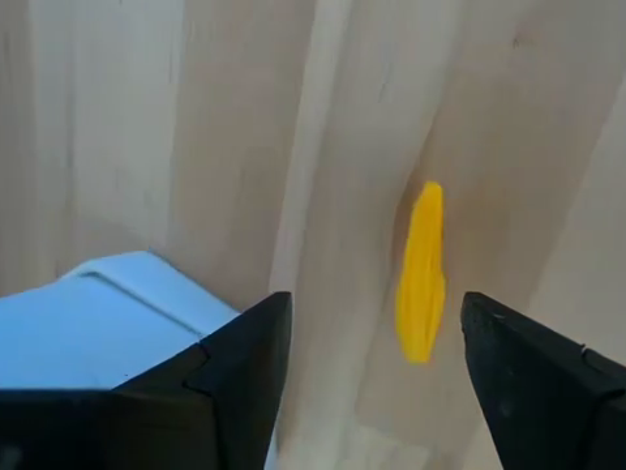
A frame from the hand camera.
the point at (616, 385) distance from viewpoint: 5.8 cm
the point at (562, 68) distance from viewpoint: 12.7 cm
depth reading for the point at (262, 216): 17.1 cm
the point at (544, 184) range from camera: 13.7 cm
